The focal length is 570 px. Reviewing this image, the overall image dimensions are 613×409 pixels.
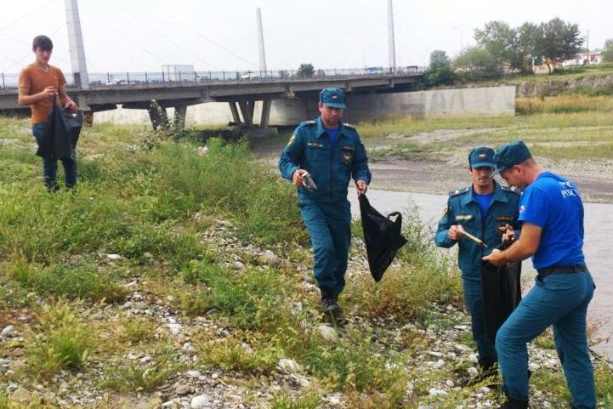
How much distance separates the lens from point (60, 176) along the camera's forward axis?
26.4ft

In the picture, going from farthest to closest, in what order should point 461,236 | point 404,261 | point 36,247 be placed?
point 404,261
point 36,247
point 461,236

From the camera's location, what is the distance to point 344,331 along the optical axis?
201 inches

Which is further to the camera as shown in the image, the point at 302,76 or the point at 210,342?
the point at 302,76

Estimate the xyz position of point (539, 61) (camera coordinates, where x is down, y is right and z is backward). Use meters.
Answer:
(-15.49, 25.26, -61.94)

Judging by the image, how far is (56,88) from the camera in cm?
685

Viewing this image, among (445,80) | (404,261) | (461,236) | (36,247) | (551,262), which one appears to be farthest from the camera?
(445,80)

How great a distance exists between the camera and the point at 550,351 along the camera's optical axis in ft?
18.1

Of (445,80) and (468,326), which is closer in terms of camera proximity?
(468,326)

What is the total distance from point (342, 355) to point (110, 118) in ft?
128

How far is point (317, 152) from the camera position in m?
5.18

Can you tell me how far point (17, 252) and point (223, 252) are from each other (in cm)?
226

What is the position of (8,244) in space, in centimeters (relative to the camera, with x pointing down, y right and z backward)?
(38, -282, -540)

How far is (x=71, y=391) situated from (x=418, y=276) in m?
3.90

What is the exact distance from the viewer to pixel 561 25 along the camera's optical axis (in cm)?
6225

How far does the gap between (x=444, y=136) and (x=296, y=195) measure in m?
26.6

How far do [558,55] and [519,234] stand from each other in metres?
65.2

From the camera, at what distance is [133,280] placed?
5.54 m

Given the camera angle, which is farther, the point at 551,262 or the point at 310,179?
the point at 310,179

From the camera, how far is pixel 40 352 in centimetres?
378

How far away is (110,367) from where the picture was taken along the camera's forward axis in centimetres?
378

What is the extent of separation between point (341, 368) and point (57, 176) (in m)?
5.48

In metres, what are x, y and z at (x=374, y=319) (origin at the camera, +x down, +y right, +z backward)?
(1.14, 0.67, -5.65)
